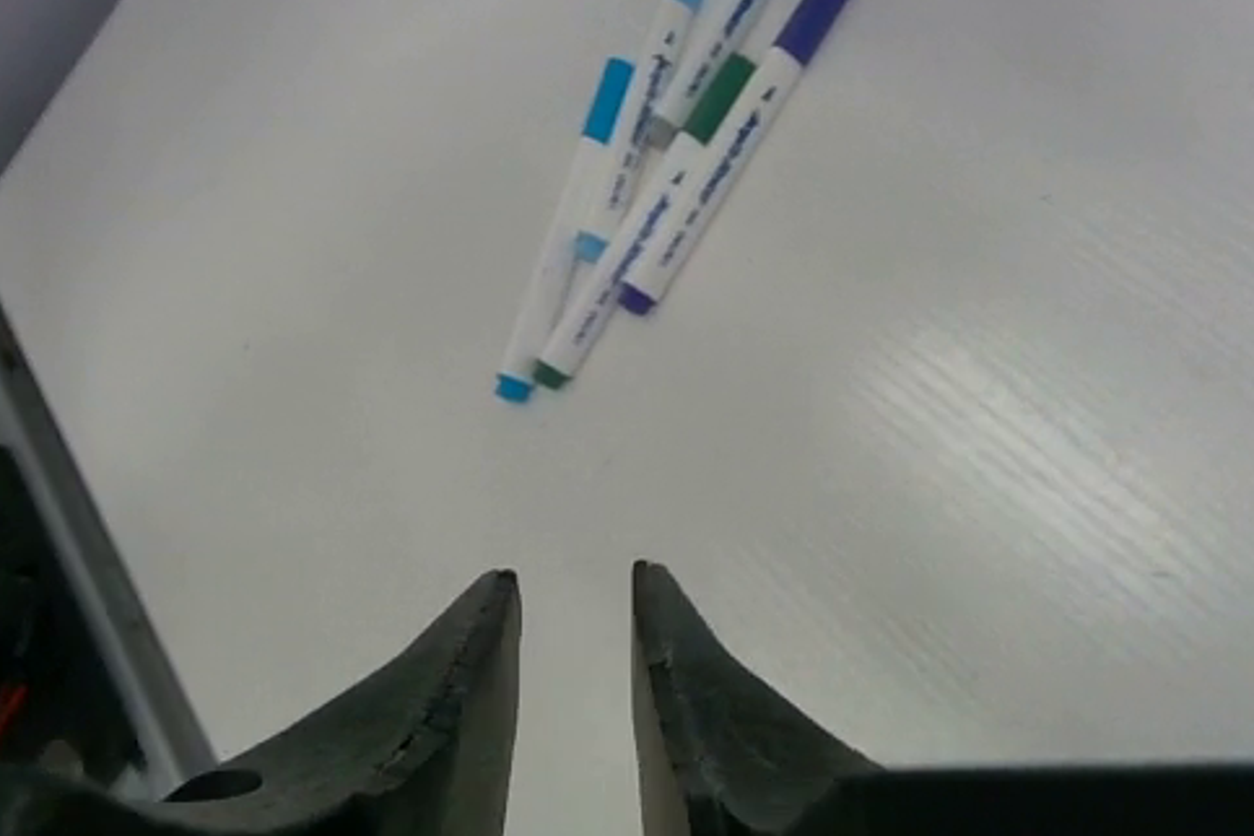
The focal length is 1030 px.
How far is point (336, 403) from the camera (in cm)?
38.9
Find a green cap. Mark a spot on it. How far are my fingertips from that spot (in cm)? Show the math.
Where the fingertips would meet: pixel (573, 589), depth ≈ 14.9 cm
Green cap: pixel (728, 84), depth ≈ 32.1 cm
Forward = object depth - fingertip depth = 32.1 - 14.9 = 17.2 cm
Right of the fingertips ≈ 4.2 cm
Down from the fingertips ≈ -13.6 cm
Distance = √(forward² + right² + down²) = √(17.2² + 4.2² + (-13.6)²) = 22.3 cm
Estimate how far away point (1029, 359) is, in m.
0.262
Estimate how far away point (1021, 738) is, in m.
0.242
